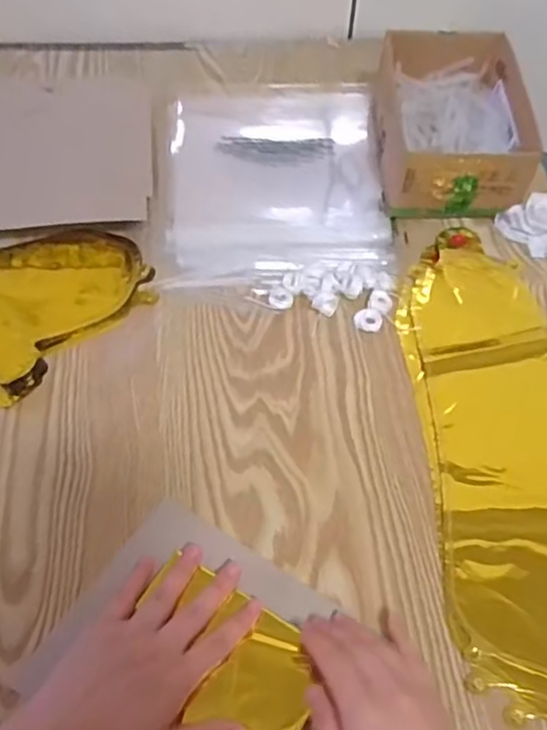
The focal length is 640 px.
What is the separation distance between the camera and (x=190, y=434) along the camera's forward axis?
1.632 feet

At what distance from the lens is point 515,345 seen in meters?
0.560

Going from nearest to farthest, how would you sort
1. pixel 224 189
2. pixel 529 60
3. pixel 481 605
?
pixel 481 605, pixel 224 189, pixel 529 60

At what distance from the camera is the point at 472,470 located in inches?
19.16

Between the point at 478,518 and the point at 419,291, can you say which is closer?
the point at 478,518

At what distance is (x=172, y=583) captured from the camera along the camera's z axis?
0.415 m

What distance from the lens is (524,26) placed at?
38.94 inches

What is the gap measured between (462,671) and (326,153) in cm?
51.5

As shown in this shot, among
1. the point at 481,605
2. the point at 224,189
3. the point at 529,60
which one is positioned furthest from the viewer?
the point at 529,60

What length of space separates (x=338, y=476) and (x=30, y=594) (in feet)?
0.775

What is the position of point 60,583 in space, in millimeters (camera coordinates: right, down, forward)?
(-148, 152, 424)

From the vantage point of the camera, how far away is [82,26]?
85.6 cm

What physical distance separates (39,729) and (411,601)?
24.9 cm

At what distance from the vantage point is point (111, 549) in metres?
0.441

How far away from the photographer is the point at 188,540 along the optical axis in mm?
445

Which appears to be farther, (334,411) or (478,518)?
(334,411)

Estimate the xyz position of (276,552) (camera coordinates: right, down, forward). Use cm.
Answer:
(0.3, 13.4, 44.1)

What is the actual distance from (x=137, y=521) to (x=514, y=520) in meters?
0.278

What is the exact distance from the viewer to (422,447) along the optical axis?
0.499 m

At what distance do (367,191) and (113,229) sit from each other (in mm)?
247

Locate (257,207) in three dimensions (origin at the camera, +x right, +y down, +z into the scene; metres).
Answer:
(-0.015, -0.145, 0.650)

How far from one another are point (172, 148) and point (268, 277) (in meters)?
0.185

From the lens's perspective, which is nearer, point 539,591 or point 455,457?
point 539,591
